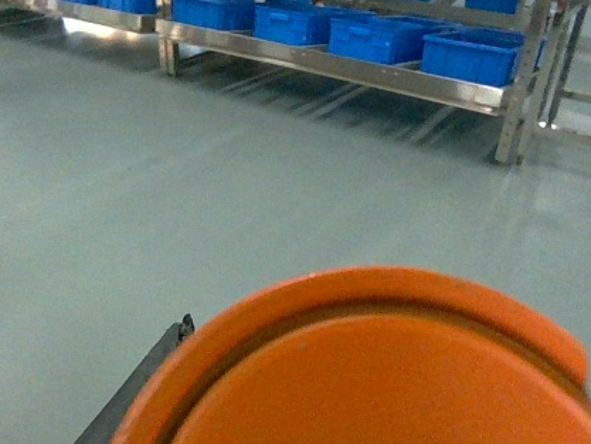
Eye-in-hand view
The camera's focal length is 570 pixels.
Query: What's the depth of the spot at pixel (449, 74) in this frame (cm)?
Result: 244.9 centimeters.
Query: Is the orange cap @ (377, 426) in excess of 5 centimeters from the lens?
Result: Yes.
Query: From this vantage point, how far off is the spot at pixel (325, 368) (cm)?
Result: 8.0 centimeters.
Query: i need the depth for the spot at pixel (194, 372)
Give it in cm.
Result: 7.9 centimeters.
